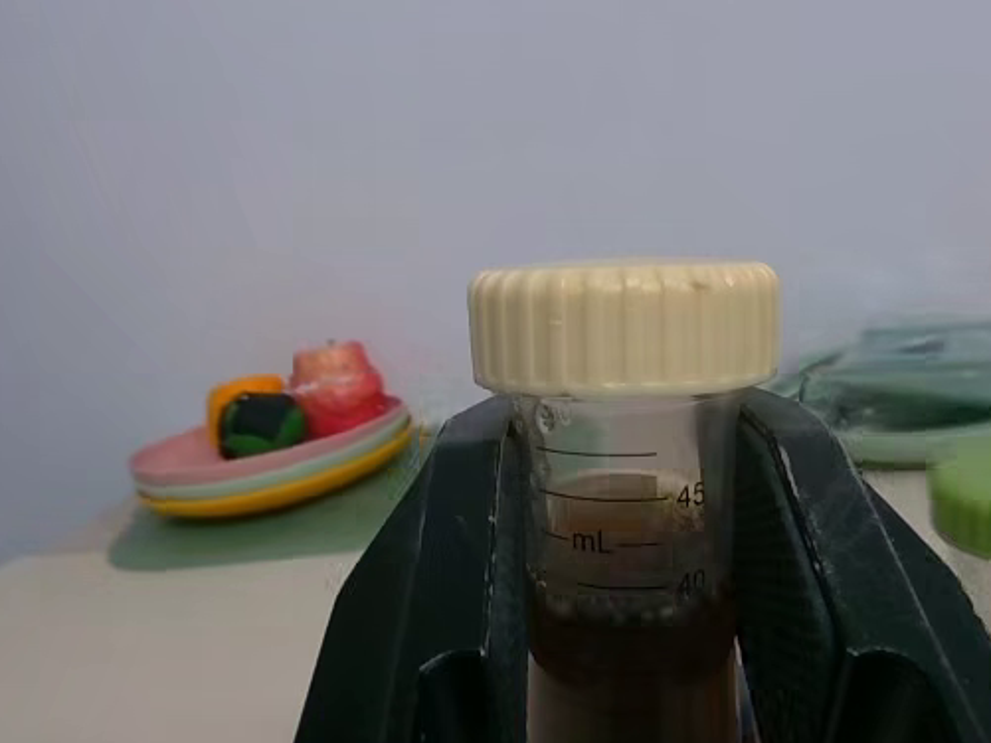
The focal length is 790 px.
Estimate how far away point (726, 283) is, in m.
0.078
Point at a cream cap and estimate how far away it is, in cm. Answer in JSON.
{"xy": [618, 327], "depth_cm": 7.6}
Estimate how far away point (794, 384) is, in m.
0.520
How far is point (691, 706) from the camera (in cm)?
8.7
